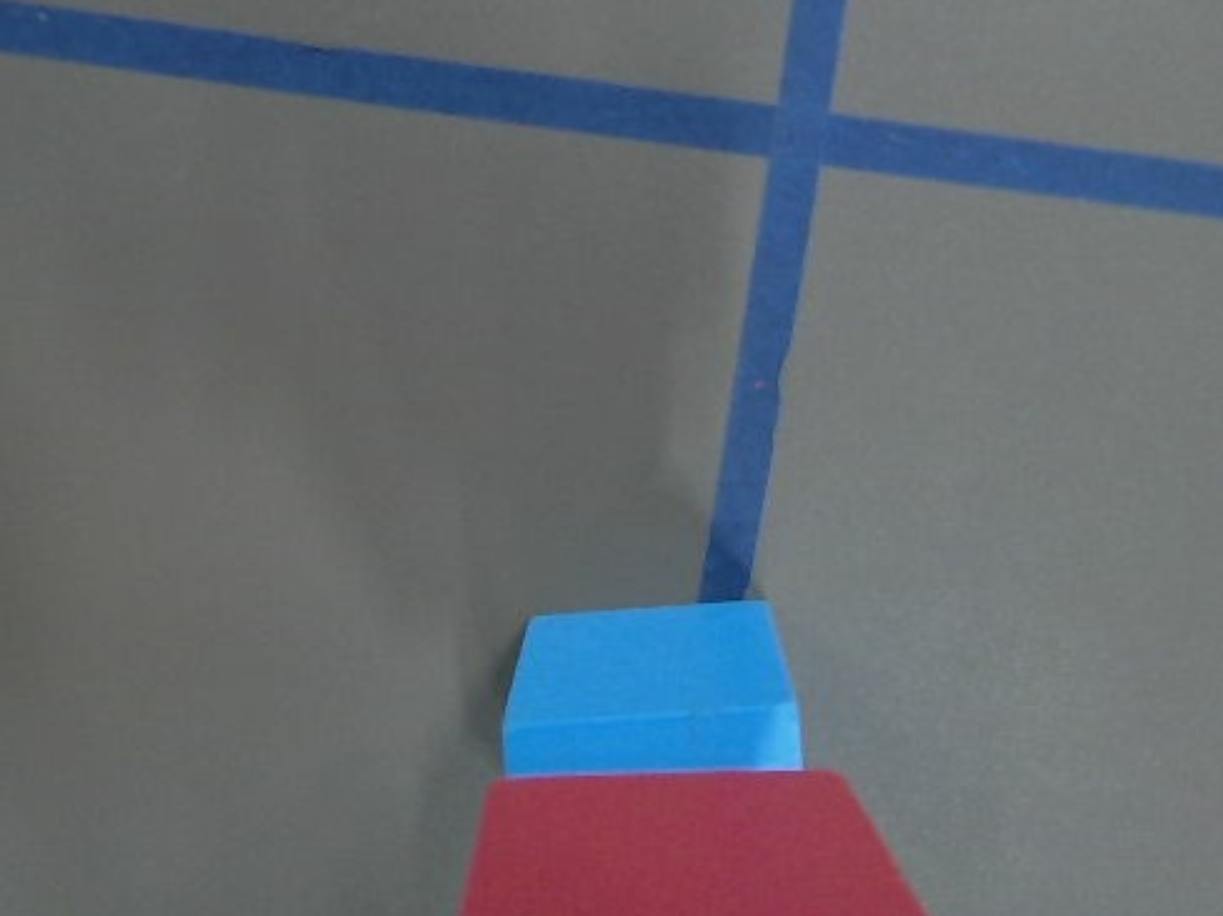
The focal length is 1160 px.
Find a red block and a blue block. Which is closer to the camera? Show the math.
Red block: at (741, 867), depth ≈ 14.3 cm
Blue block: at (641, 689), depth ≈ 19.1 cm
Compare the depths: 14.3 < 19.1
Closer to the camera: red block
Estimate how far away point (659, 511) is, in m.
0.234
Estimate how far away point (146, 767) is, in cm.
24.4
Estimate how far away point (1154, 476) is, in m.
0.231
